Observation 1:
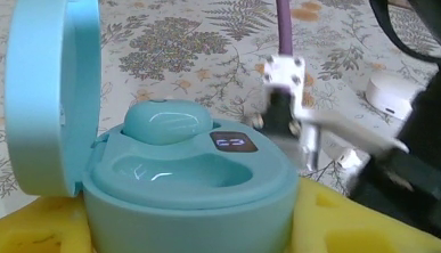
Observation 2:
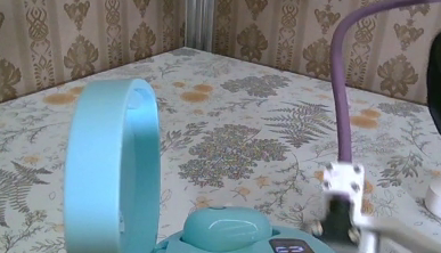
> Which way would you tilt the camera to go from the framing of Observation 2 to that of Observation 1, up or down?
down
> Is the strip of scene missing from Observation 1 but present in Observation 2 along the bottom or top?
top
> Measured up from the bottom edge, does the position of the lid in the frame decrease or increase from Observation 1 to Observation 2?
decrease
